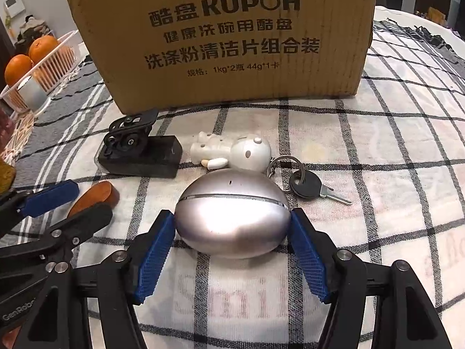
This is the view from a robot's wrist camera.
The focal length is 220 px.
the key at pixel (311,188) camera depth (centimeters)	12.6
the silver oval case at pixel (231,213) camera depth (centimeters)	10.0
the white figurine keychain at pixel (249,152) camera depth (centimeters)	12.4
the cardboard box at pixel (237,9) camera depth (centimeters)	11.6
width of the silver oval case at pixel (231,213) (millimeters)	60
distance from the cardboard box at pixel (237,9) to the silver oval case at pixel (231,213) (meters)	0.124
